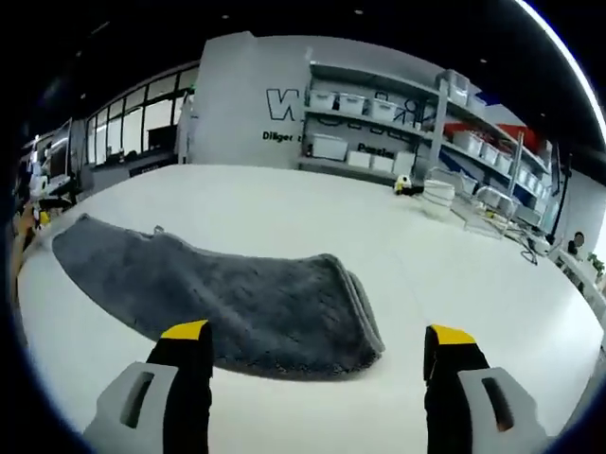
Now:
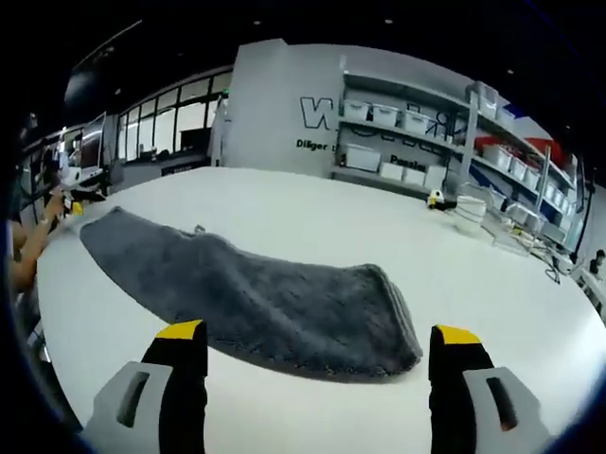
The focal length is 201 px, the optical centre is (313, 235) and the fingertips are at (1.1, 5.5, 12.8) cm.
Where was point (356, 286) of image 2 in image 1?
[311, 278]
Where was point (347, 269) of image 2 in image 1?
[302, 260]
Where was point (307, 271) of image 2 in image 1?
[260, 266]
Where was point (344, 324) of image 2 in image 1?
[297, 320]
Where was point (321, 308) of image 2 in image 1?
[273, 304]
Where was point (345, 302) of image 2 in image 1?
[299, 296]
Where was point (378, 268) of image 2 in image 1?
[334, 258]
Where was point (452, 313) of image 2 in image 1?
[419, 301]
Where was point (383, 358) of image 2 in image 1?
[341, 355]
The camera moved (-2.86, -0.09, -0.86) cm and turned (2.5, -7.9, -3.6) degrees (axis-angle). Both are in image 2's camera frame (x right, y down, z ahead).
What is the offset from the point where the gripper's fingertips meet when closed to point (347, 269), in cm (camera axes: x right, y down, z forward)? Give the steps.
In image 1: (302, 260)
Lens distortion: small
Corrected for the turn = (302, 260) rotated by (-2.5, 7.9, 3.6) degrees = (328, 269)
Parallax in x = 328 - 347 = -19 px
Pixels from centre = 328 - 313 = 15 px
Depth = (focal length * move right - pixels from centre * move ahead) / parallax = (201 * (-2.86) - 15 * (-0.86)) / (-19) = (-574.86 - (-12.9)) / (-19) = -561.96 / (-19) = 29.6 cm
Right of the camera = (x - centre x) * depth / focal length = (347 - 313) * 29.6 / 201 = 5.0 cm
Down from the camera = (y - centre y) * depth / focal length = (269 - 235) * 29.6 / 201 = 5.0 cm
From the fingertips = (right, down, depth) - fingertips = (5.0, 5.0, 29.6) - (1.1, 5.5, 12.8) = (3.9, -0.5, 16.8) cm
Would closing now pinch that exact spot? no
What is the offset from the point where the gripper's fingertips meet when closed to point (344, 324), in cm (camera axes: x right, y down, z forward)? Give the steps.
In image 1: (297, 320)
Lens distortion: too large to triangulate
Depth by eye: about 19.8 cm
Right of the camera: about 3.3 cm
Down from the camera: about 9.6 cm
From the fingertips = (right, down, depth) - fingertips = (3.3, 9.6, 19.8) - (1.1, 5.5, 12.8) = (2.2, 4.1, 7.0) cm
Would closing now pinch that exact spot? no
